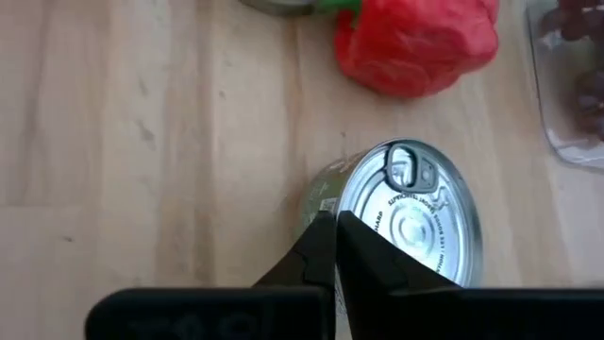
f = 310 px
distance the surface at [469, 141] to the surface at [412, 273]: 18.3 cm
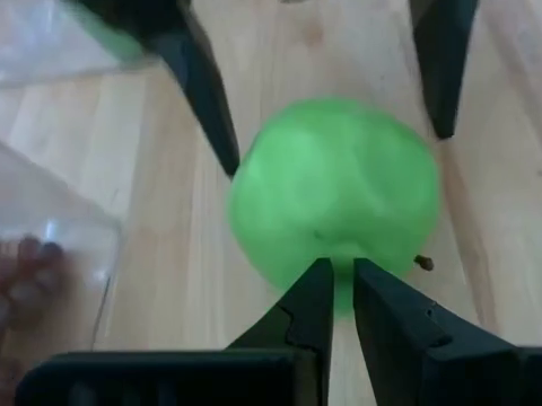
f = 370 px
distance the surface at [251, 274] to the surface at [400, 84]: 14.0 cm
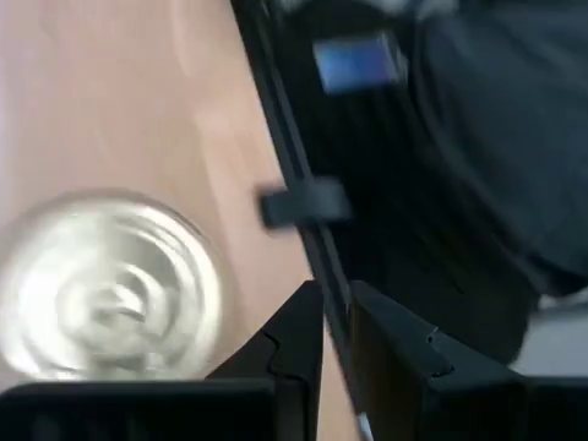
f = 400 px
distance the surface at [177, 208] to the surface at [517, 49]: 50.7 cm
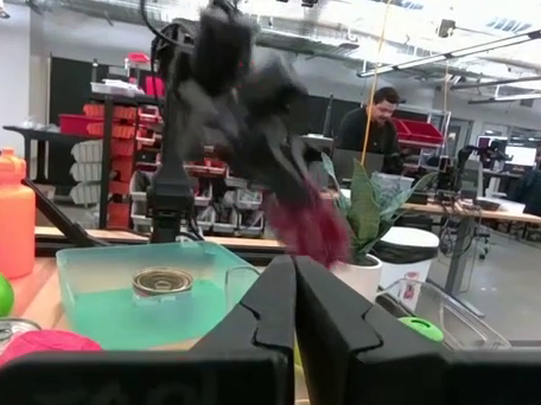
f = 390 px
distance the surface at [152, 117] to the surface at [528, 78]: 494.5 cm
